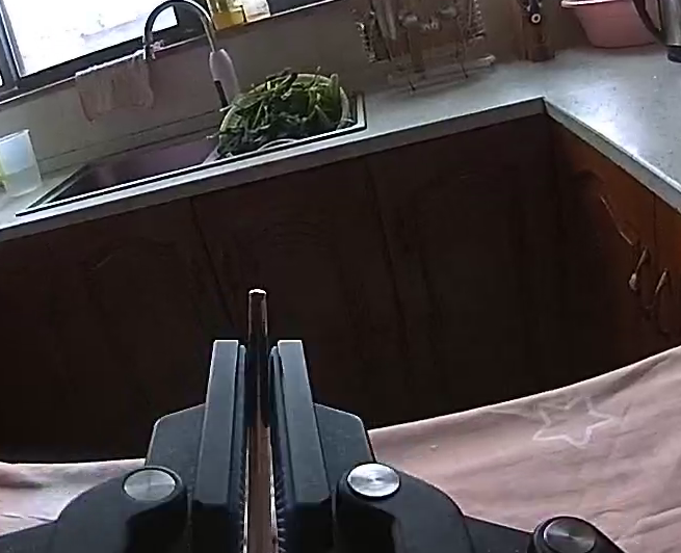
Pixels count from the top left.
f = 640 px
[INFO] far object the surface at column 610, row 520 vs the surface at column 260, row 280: the surface at column 260, row 280
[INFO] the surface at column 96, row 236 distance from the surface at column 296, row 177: 0.4m
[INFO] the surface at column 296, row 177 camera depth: 1.2m
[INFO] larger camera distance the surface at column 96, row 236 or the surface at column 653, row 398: the surface at column 96, row 236
